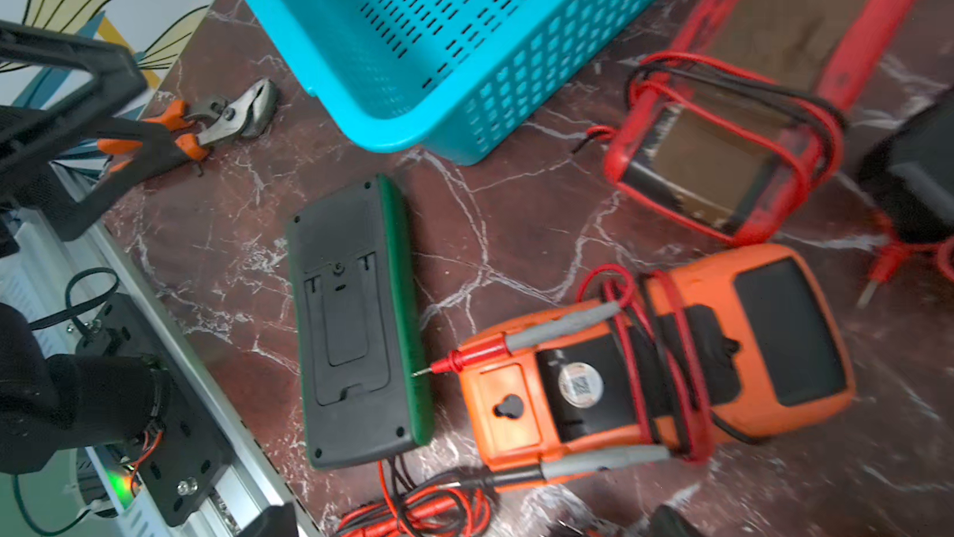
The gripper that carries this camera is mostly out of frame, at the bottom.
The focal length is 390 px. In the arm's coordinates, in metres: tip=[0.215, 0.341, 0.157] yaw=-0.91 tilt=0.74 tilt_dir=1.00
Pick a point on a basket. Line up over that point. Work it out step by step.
Basket: pixel (431, 51)
Going straight down, the gripper lands at: (528, 462)
Error right in the picture ≈ -0.070 m
Error up in the picture ≈ 0.266 m
Picture right, in the arm's axes = (cos(yaw), sin(yaw)) = (cos(-0.91), sin(-0.91)) = (0.614, -0.790)
Picture up, in the arm's axes = (-sin(yaw), cos(yaw)) = (0.790, 0.614)
Move = error right × picture right + error up × picture up = -0.070 × (0.614, -0.790) + 0.266 × (0.790, 0.614) = (0.167, 0.219) m
Target = tip + move = (0.215, 0.341) + (0.167, 0.219) = (0.382, 0.560) m
Distance to move = √(0.167² + 0.219²) = 0.275 m
Lined up to begin with (within 0.02 m)? 0.275 ≥ 0.02, so no
